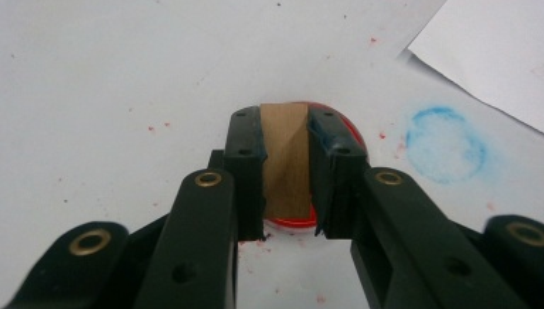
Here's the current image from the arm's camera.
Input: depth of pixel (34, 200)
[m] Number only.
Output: 0.207
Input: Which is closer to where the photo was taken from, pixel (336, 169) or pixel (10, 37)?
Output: pixel (336, 169)
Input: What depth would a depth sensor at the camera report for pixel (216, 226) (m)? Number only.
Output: 0.062
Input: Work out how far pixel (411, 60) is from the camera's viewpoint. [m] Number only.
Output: 0.208
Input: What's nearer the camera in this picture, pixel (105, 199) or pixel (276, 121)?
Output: pixel (276, 121)
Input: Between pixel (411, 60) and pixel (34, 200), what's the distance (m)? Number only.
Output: 0.275
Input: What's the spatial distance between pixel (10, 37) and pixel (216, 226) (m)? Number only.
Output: 0.310
